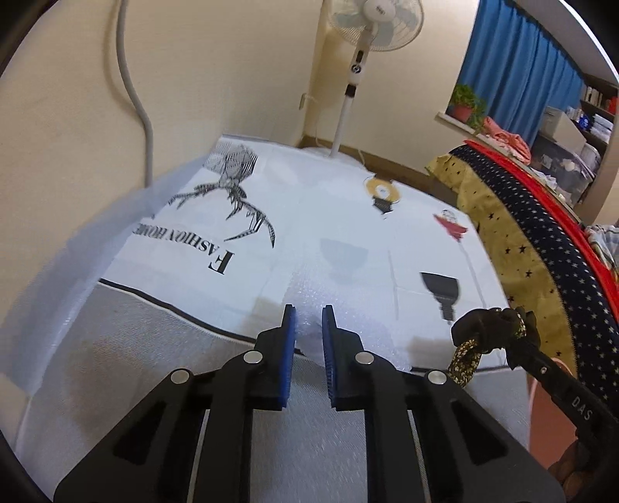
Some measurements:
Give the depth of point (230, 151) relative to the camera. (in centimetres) 34.9
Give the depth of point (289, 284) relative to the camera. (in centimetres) 20.8
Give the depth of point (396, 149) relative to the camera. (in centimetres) 128.8
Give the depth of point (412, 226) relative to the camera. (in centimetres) 31.8
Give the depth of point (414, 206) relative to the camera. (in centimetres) 35.4
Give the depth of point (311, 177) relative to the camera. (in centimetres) 34.4
